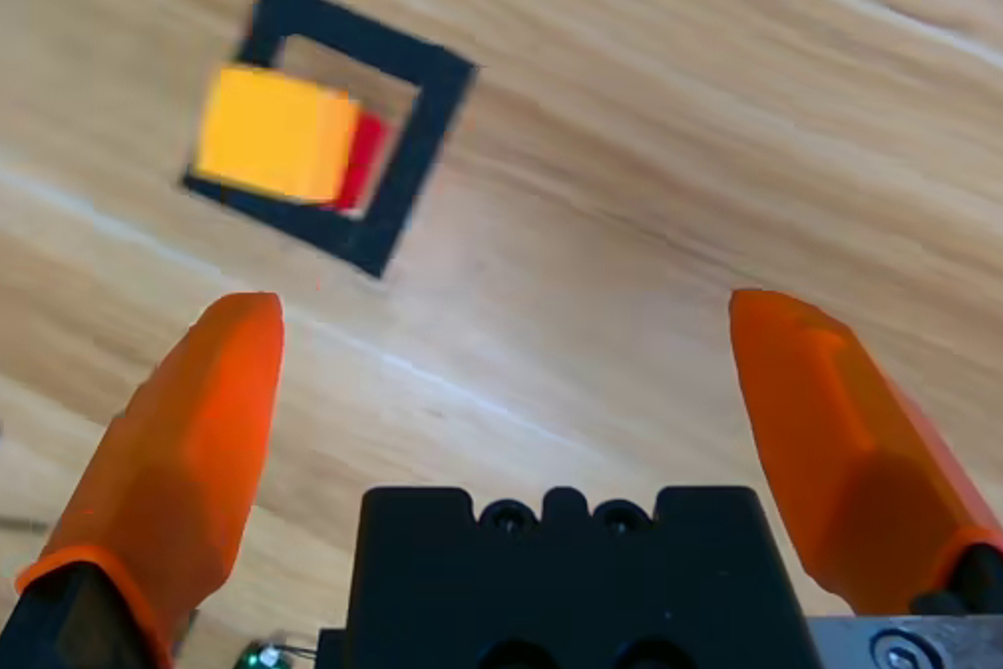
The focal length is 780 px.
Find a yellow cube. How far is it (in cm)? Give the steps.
Pixel: (279, 130)
Opposite edges: (203, 116), (349, 151)
Size in pixels = sqrt((349 - 203)**2 + (151 - 116)**2) = 150 px
Real size ~ 5.1 cm
Depth = focal length * real size / size in pixels = 780 * 5.1 / 150 = 26.5 cm
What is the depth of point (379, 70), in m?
0.340
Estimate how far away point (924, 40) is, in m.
0.314
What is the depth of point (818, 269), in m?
0.325
